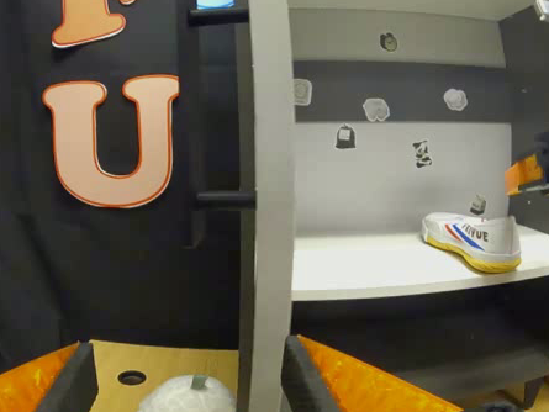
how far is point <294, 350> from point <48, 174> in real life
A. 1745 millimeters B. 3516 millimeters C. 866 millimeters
C
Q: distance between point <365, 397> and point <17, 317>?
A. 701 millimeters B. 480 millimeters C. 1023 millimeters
C
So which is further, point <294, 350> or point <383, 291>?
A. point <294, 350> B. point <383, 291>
B
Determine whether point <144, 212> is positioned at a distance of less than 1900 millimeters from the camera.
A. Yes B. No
A
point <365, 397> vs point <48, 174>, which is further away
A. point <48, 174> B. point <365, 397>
A
